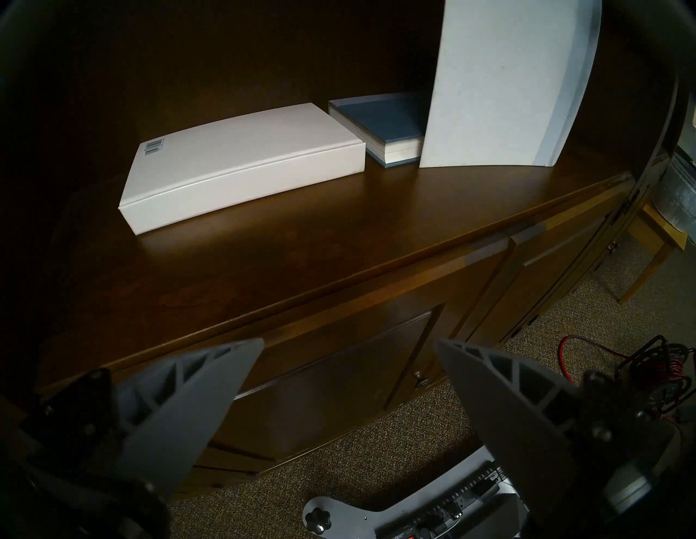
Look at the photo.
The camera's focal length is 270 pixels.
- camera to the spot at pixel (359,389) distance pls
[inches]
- Depth: 14.8 in.
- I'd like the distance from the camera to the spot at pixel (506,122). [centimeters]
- Depth: 26.5 cm.
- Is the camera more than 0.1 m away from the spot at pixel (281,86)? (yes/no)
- Yes
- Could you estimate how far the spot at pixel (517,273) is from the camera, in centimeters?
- Maybe 31.7 cm.
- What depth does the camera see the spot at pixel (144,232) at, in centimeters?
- Its depth is about 22.2 cm.
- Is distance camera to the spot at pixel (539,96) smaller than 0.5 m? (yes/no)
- Yes
